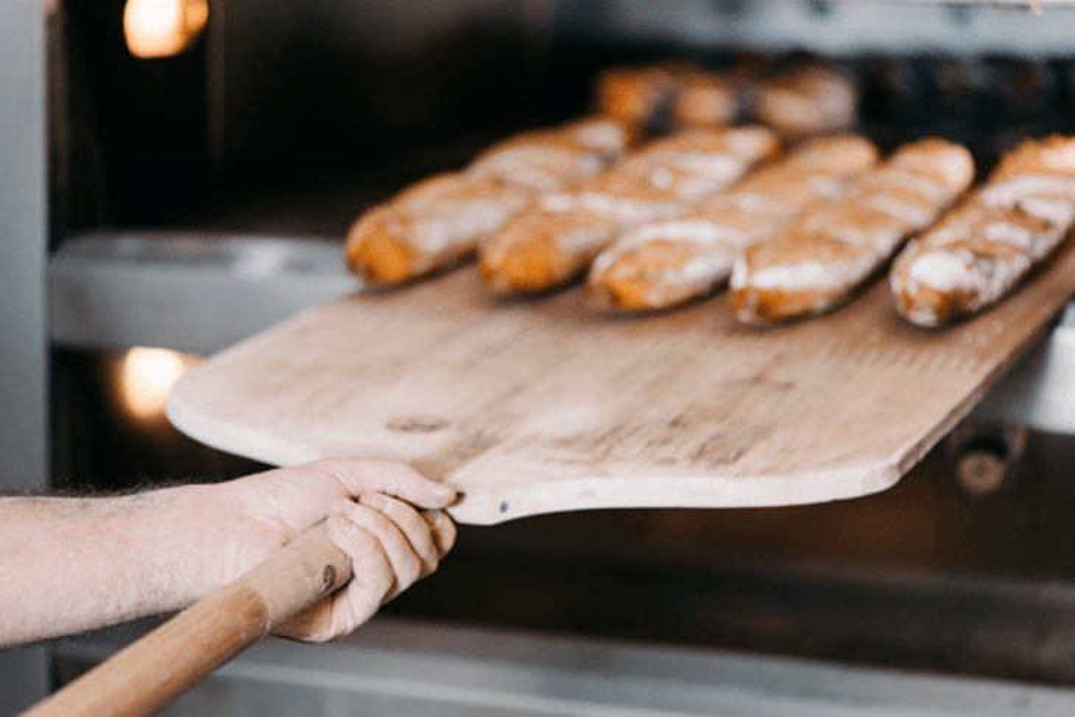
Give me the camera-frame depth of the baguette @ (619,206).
2.16 metres
